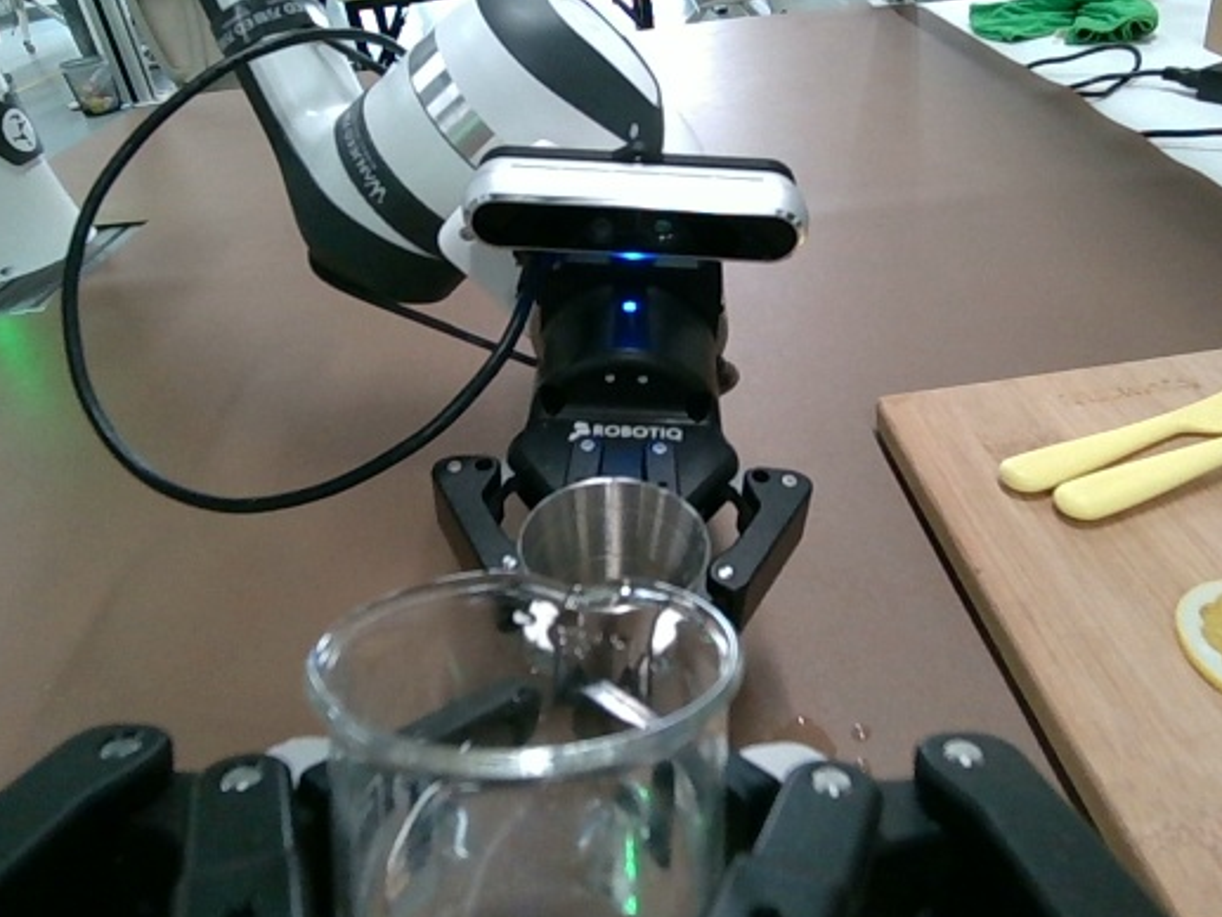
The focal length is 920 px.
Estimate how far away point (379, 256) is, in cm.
41.5
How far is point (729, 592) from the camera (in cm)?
24.7
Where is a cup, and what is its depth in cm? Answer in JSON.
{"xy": [530, 724], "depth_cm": 13.9}
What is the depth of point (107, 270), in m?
0.800
